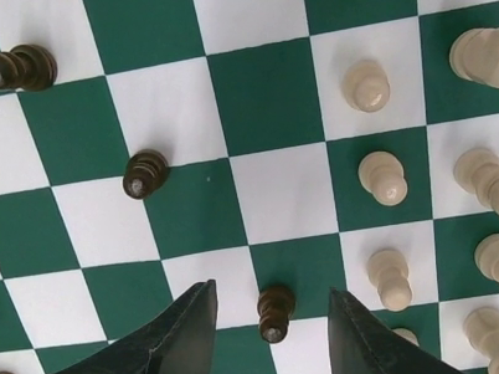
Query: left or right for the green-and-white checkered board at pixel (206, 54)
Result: left
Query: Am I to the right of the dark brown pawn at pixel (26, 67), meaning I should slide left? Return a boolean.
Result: True
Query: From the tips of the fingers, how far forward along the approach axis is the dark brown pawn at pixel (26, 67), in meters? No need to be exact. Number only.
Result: 0.06
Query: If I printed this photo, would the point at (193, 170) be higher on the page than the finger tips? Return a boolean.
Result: True
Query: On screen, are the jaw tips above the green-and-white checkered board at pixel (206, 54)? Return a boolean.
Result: False
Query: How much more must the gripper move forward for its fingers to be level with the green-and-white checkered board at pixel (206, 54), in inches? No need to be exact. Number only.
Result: 3
